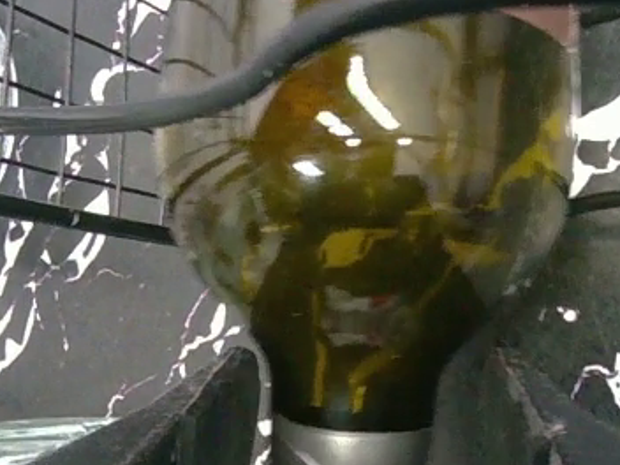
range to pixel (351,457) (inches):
5
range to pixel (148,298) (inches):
9
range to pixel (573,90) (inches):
5
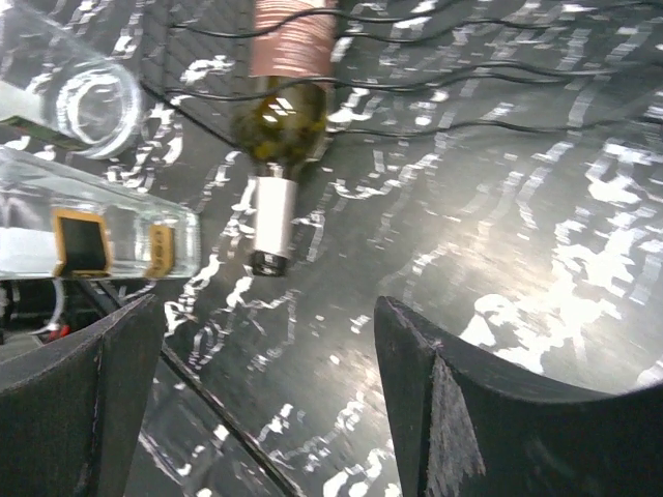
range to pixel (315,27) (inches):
12
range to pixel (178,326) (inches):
15
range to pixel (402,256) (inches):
14
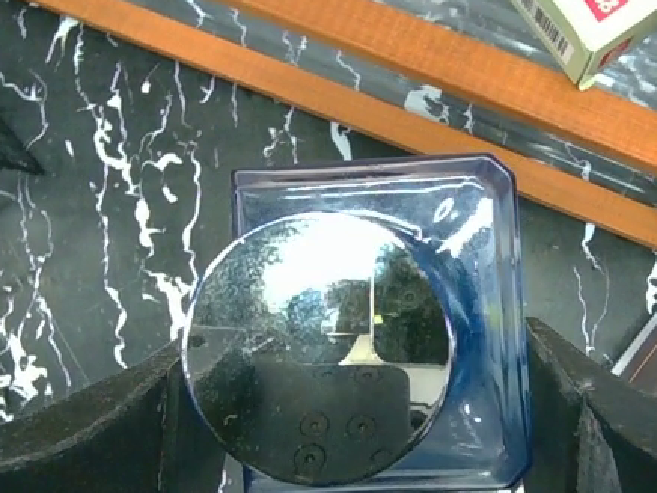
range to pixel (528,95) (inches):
9
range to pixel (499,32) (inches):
9
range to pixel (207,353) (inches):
4
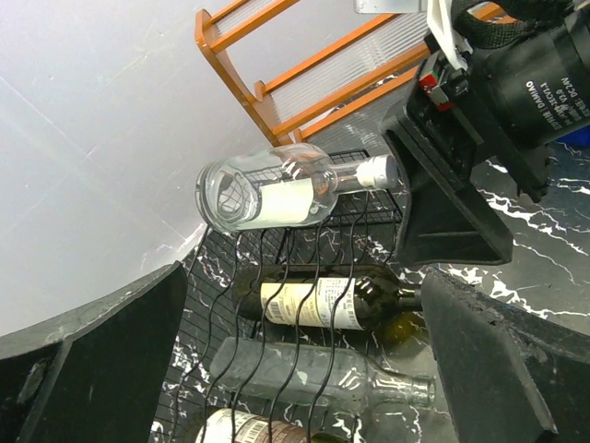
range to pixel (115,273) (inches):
28
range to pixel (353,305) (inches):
16
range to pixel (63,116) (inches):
23
